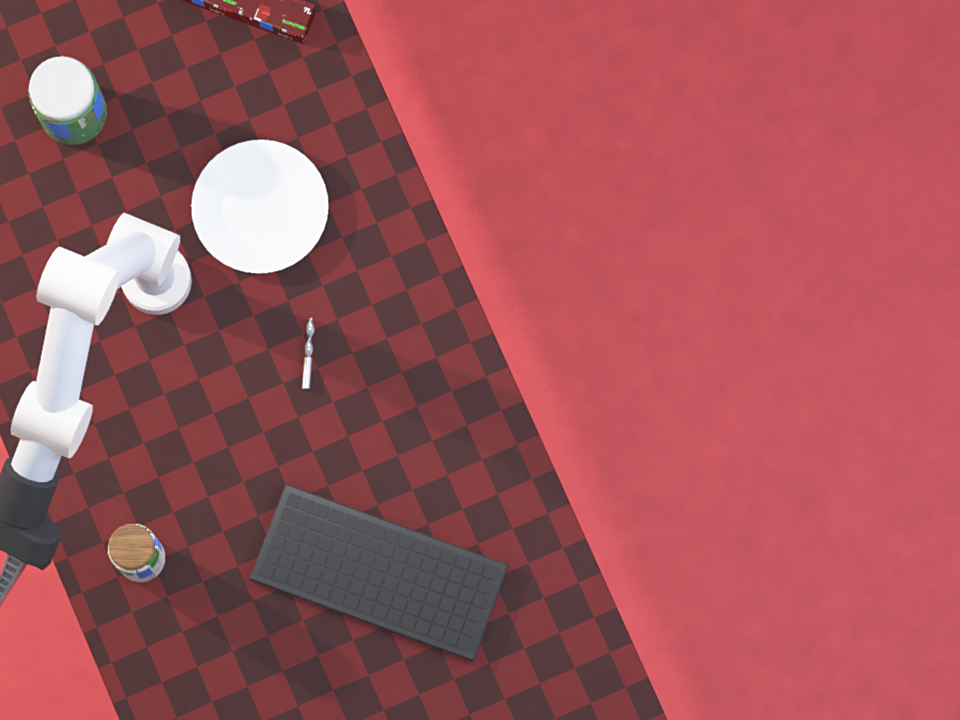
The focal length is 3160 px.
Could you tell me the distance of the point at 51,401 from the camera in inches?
142.85

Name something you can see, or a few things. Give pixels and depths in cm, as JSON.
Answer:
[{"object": "plate", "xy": [259, 206], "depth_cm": 408.2}]

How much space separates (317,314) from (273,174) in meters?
0.193

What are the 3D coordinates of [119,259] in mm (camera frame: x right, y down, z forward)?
(-421, -117, 3693)

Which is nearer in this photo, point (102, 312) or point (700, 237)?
point (102, 312)

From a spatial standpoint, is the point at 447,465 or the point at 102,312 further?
the point at 447,465

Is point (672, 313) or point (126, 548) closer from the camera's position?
point (126, 548)

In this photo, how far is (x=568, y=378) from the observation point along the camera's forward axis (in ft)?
15.753

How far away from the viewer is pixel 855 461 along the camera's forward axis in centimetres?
477.9

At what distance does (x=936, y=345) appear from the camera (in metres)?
4.812

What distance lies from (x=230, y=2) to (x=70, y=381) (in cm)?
69.7

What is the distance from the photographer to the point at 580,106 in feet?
16.007

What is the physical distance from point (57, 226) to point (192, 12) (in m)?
0.333

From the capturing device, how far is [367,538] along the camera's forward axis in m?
3.994

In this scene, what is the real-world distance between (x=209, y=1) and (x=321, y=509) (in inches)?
26.69

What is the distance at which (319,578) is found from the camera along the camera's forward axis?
13.072 ft

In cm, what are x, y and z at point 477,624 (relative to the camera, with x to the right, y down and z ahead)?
(-0.3, 33.3, 397.4)

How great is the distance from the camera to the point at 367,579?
3.984m
